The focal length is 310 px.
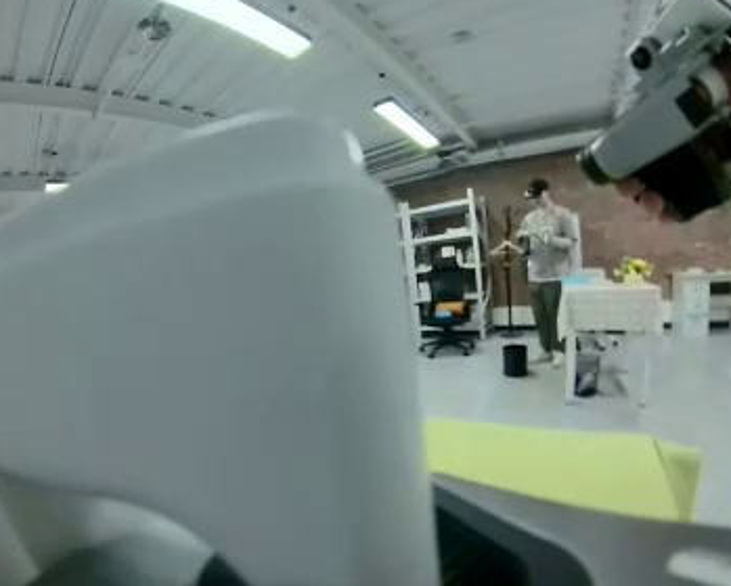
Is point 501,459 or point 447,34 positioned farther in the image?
point 447,34

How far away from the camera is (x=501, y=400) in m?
2.145

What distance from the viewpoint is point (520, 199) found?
13.183ft

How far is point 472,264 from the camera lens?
156.99 inches

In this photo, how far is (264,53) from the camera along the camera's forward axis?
2.175 m

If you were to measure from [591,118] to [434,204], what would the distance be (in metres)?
2.519

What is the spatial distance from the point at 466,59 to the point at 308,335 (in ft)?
10.835

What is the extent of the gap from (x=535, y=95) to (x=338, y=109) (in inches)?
86.15

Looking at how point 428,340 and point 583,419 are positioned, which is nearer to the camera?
point 583,419

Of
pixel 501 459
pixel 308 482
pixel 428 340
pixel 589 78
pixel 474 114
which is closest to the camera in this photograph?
pixel 308 482

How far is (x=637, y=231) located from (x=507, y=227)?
5.652ft

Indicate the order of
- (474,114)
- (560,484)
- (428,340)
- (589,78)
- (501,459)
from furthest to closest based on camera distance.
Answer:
(428,340)
(474,114)
(589,78)
(501,459)
(560,484)

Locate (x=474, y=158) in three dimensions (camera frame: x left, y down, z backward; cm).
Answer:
(-147.5, -186.9, -404.4)

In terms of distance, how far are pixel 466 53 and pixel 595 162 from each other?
3092mm

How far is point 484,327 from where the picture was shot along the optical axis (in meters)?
3.904

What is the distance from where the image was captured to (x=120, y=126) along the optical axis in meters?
2.629

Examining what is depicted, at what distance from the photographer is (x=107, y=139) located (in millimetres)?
2762

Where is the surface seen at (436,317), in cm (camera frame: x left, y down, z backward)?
(-82.8, 27.6, -359.4)

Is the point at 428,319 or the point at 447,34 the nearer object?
the point at 447,34

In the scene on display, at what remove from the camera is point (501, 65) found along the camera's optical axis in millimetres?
2496

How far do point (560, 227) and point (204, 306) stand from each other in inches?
116.45

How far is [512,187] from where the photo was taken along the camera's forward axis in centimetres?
406.5

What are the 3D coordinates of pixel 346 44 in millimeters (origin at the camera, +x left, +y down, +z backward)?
(160, -1989, -2188)
